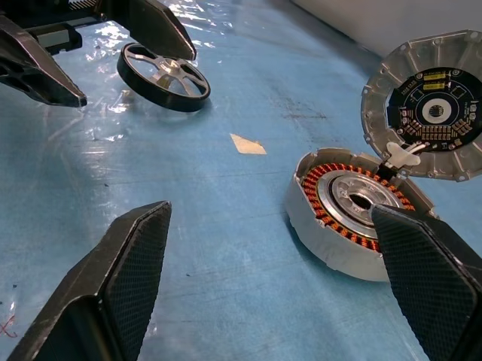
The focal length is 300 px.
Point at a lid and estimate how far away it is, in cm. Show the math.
Location: (422, 105)
Edge pixels: (421, 38), (421, 176)
Size in the image = 176 - 38 = 138 px
True size ~ 8.7 cm
Distance from the camera = focal length * true size / size in the image = 300 * 8.7 / 138 = 18.9 cm
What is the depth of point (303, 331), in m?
0.150
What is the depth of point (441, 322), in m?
0.068
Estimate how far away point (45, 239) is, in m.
0.152
